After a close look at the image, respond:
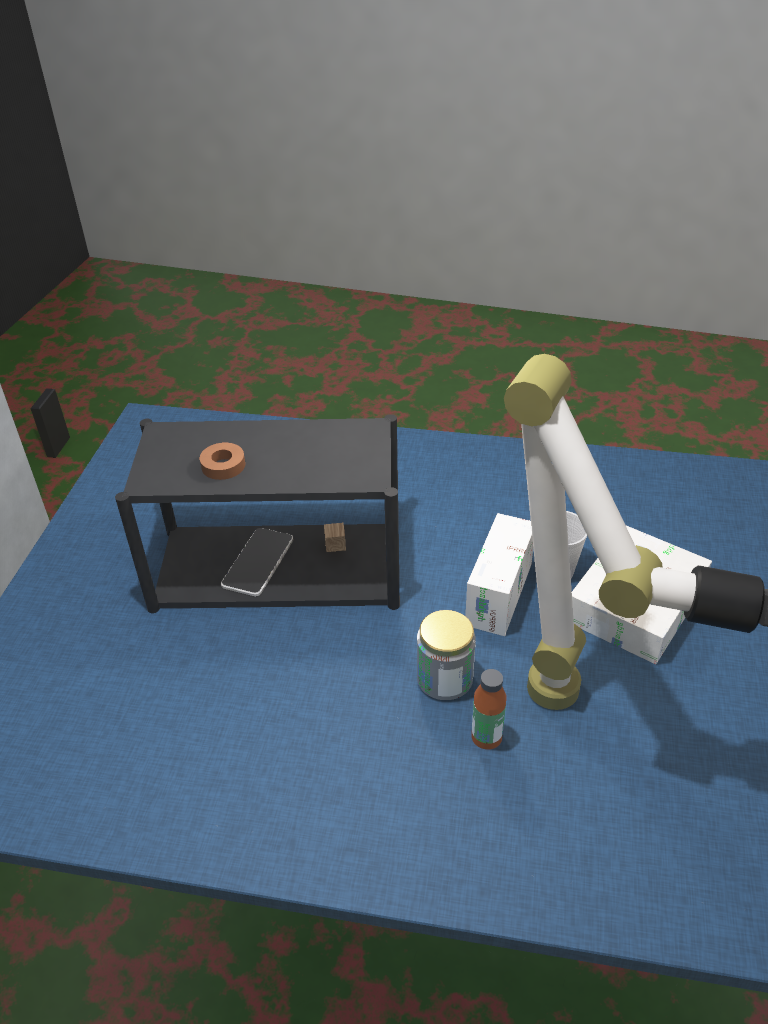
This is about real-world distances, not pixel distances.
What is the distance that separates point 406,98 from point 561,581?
2.797 metres

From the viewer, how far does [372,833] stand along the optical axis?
1.234 m

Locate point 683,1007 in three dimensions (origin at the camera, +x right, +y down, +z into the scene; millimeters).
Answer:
(604, 999, 1861)

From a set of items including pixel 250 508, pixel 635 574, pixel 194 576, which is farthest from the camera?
pixel 250 508

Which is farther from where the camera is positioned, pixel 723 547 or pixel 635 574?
pixel 723 547

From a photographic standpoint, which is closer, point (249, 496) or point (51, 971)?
point (249, 496)

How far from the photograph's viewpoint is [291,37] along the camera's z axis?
3454 millimetres

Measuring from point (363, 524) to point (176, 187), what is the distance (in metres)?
2.877

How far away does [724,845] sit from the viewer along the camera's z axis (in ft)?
3.971

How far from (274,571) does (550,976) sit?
41.88 inches

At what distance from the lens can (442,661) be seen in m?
1.325

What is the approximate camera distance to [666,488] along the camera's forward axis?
1.742 meters

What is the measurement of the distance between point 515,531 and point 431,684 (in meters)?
0.305

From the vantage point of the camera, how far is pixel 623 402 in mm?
3410

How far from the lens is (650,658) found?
4.699 feet

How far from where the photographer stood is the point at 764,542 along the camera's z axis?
162.9cm

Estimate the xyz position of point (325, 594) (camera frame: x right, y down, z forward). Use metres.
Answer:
(-0.098, 0.138, 1.540)
